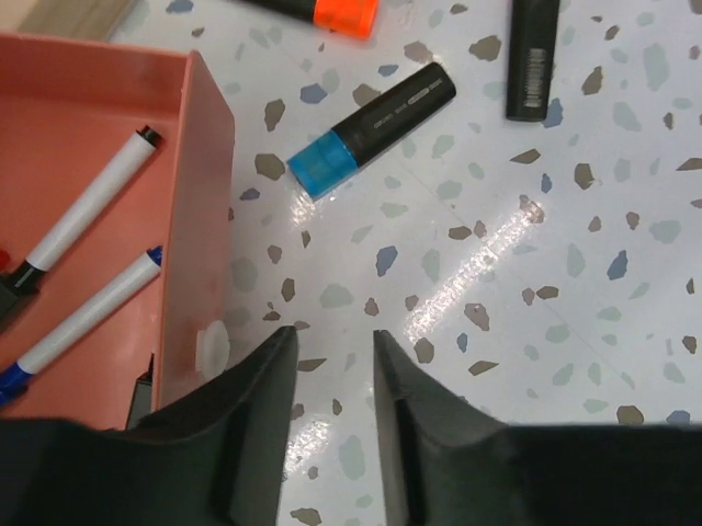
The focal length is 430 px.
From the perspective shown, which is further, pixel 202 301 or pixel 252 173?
pixel 252 173

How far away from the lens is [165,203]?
0.176 metres

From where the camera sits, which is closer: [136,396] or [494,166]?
[136,396]

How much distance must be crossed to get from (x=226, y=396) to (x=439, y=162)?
0.679 feet

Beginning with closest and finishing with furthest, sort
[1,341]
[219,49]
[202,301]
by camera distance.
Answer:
[202,301]
[1,341]
[219,49]

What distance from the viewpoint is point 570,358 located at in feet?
0.875

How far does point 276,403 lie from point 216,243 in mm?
78

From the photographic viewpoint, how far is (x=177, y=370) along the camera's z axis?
131 mm

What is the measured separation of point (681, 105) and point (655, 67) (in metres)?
0.029

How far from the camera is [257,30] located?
249mm

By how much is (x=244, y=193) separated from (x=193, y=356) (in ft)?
0.435

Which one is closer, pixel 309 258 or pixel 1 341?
pixel 1 341

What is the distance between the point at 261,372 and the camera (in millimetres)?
100

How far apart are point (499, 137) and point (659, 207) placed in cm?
11.1

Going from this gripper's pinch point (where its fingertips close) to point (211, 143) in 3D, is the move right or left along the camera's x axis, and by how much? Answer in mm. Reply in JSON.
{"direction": "left", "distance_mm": 41}

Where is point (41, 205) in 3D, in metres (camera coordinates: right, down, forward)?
(-0.129, -0.025, 0.172)

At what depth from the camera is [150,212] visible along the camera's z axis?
17.6 centimetres

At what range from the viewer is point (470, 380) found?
265 mm

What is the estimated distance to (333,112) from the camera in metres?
0.253

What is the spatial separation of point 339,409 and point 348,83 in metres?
0.196

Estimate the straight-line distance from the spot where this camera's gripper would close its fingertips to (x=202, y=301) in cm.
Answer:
4.8

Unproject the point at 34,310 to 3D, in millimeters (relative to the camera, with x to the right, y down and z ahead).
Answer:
(-133, 18, 174)

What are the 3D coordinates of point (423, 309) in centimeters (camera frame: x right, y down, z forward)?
(4.0, 2.6, 26.1)

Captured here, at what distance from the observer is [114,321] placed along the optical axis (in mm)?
177

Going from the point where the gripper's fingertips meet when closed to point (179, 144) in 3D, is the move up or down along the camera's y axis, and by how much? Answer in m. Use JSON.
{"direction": "up", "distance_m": 0.058}

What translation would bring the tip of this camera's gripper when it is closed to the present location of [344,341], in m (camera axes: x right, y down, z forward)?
(0.000, 0.021, 0.112)

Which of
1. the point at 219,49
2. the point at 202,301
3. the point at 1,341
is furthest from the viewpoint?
the point at 219,49
